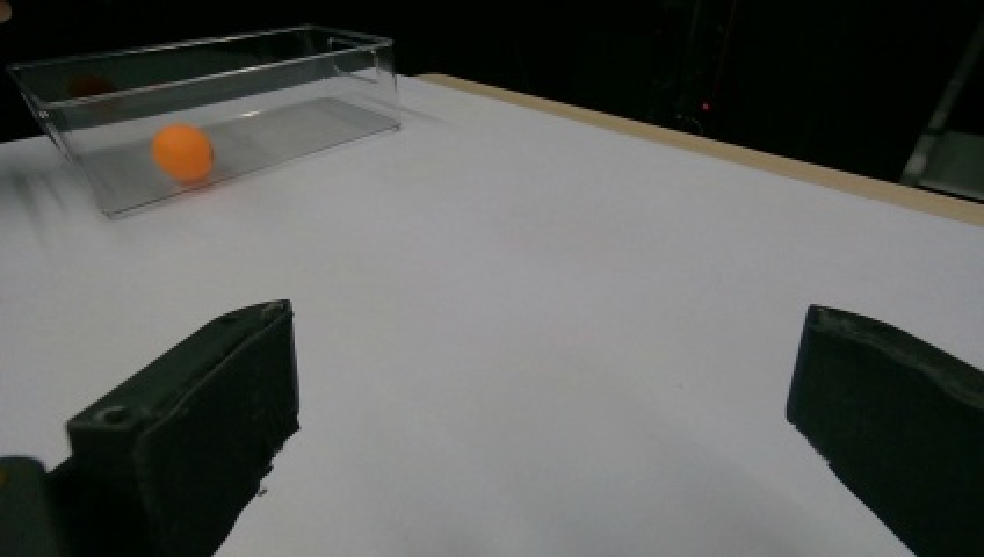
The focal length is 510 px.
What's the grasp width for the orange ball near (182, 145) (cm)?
Close to 4.2 cm.
